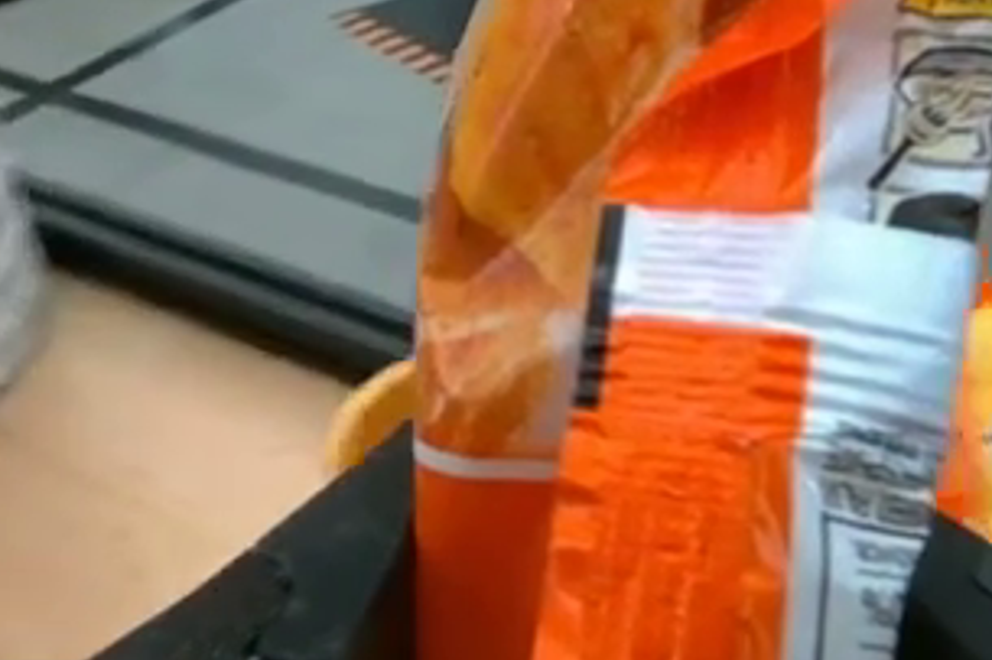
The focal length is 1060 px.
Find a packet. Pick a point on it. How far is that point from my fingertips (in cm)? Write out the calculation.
Where the fingertips would meet: at (576, 458), depth ≈ 10.9 cm
Packet: at (733, 60), depth ≈ 7.2 cm
Ahead = object depth - fingertip depth = 7.2 - 10.9 = -3.7 cm
Right of the fingertips ≈ 0.7 cm
Down from the fingertips ≈ -3.3 cm
Total distance = √(ahead² + right² + down²) = √((-3.7)² + 0.7² + (-3.3)²) = 5.0 cm
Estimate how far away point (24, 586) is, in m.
0.25
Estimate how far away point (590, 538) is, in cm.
6.7
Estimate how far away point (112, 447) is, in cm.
28.5
